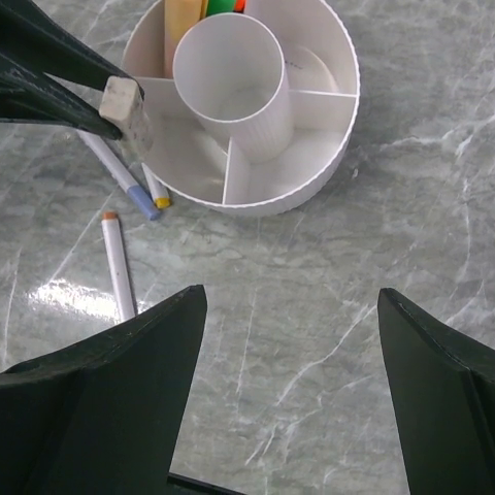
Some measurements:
Q1. Do I correct left or right to get aligned with the yellow marker at (175, 18)?
A1. left

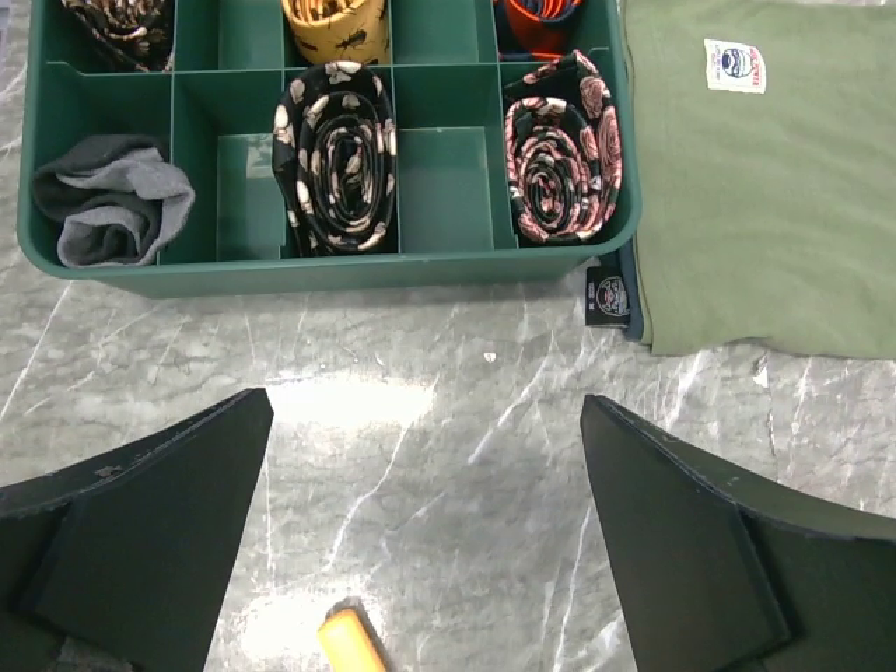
Q2. Do I correct left or right to get aligned with the olive cloth at (766, 238)?
A2. right

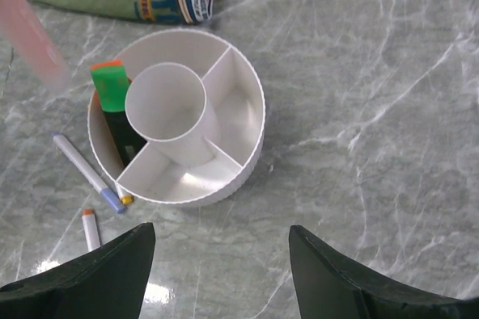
Q3. Do I correct left or right to get aligned with the white pen at (61, 141)?
A3. left

